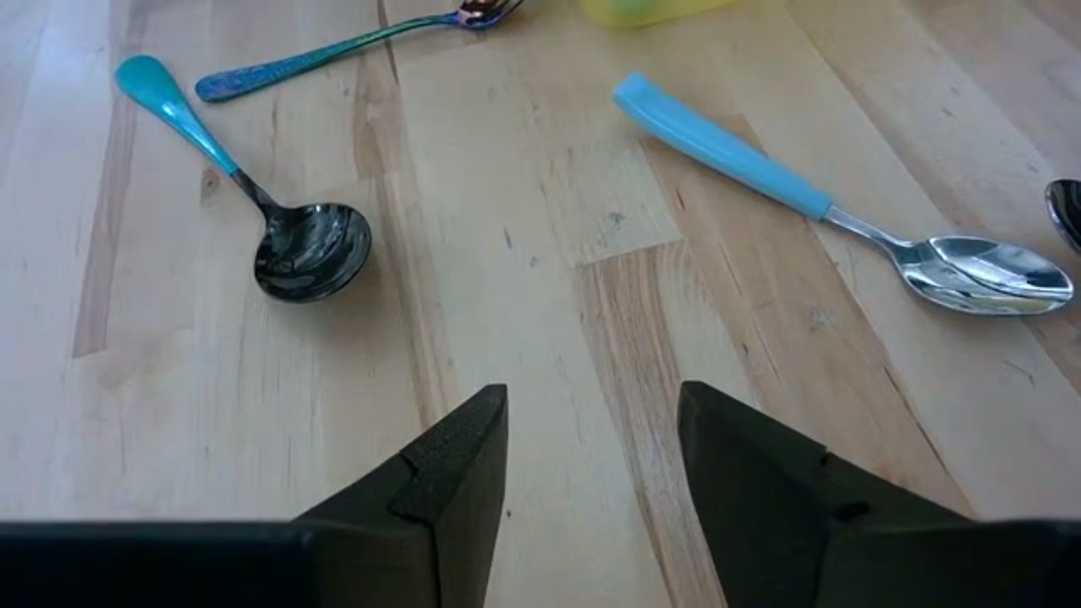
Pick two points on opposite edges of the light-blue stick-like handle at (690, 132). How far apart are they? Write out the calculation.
True span ~ 8.7 cm
Edge pixels: (617, 86), (823, 216)
Span in pixels = sqrt((823 - 617)**2 + (216 - 86)**2) = 244 px
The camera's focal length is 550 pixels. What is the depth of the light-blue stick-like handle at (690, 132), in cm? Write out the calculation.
Distance from the camera = focal length * true span / span in pixels = 550 * 8.7 / 244 = 19.6 cm
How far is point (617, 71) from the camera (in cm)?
23.3
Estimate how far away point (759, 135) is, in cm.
21.0
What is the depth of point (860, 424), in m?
0.16
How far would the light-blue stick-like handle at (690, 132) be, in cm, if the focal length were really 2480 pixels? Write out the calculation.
Distance from the camera = focal length * true span / span in pixels = 2480 * 8.7 / 244 = 88.4 cm
